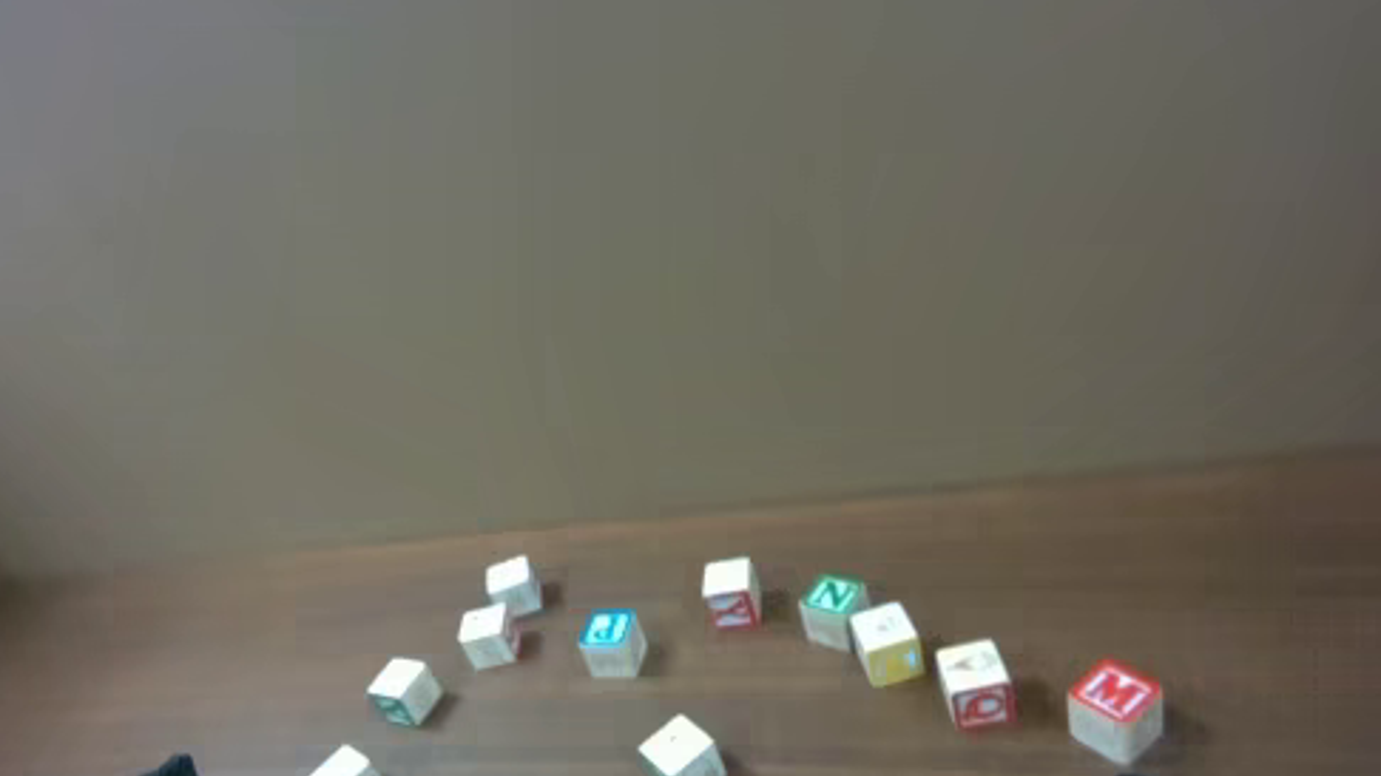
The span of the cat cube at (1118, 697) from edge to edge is 4.3 cm.
